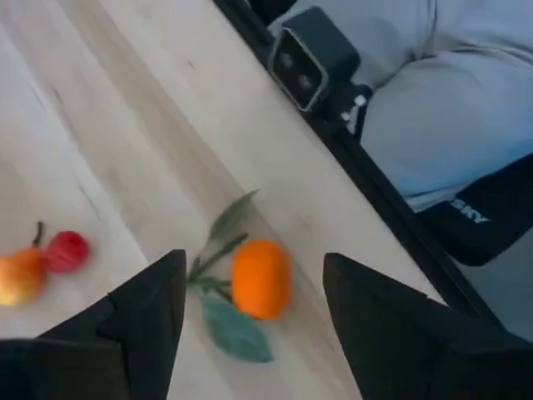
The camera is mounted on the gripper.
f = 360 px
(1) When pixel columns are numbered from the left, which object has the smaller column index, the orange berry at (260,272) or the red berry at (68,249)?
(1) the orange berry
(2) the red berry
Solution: 2
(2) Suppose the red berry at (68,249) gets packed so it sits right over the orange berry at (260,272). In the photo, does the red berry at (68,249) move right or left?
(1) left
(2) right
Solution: 2
